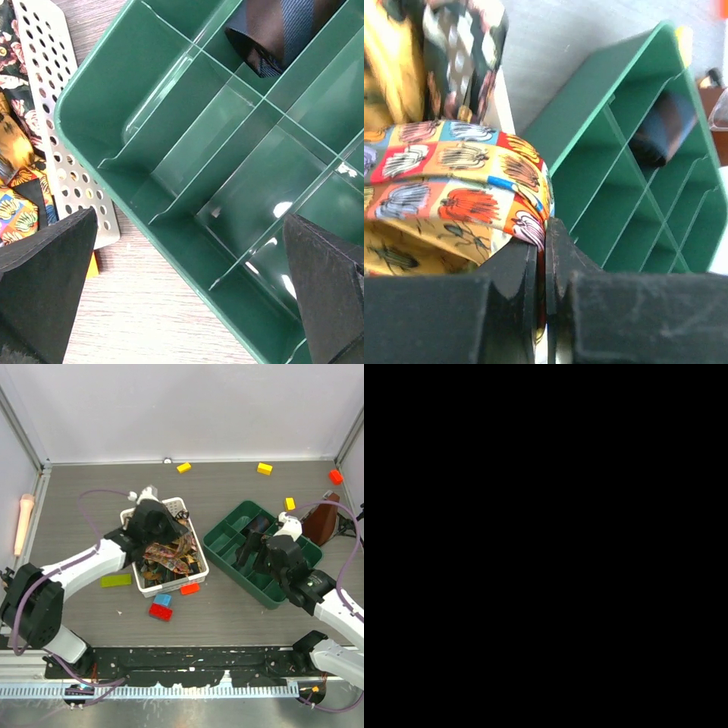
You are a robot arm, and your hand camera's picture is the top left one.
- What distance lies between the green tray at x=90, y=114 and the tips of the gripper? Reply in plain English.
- About 17.4cm straight-line.
